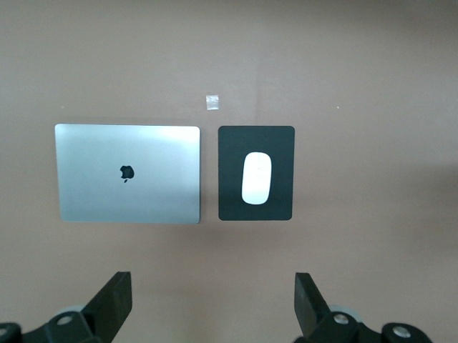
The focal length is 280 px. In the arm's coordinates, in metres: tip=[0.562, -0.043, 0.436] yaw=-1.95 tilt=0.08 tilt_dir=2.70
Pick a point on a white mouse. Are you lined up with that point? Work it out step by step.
White mouse: at (258, 163)
Going straight down, the gripper lands at: (227, 169)
Offset right in the image ≈ 0.067 m
Offset up in the image ≈ 0.012 m
Image right, in the arm's axes = (cos(yaw), sin(yaw)) = (cos(-1.95), sin(-1.95)) = (-0.370, -0.929)
Image up, in the arm's axes = (-sin(yaw), cos(yaw)) = (0.929, -0.370)
Move = offset right × image right + offset up × image up = 0.067 × (-0.370, -0.929) + 0.012 × (0.929, -0.370) = (-0.014, -0.067) m
New position = tip + move = (0.562, -0.043) + (-0.014, -0.067) = (0.548, -0.110) m
Length of the move = √((-0.014)² + (-0.067)²) = 0.068 m
Lined up (within 0.02 m)? 0.068 ≥ 0.02, so no
